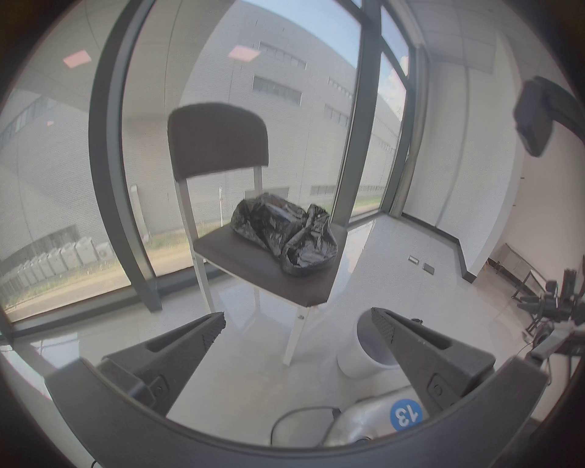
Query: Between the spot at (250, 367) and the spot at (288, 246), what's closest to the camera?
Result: spot at (288, 246)
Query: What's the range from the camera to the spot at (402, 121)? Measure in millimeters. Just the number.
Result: 1752
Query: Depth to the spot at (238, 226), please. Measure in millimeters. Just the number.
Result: 412
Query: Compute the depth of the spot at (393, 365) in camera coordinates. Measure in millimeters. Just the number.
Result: 314
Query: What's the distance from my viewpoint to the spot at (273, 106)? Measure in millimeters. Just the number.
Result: 669
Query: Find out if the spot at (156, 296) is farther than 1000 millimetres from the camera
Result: no
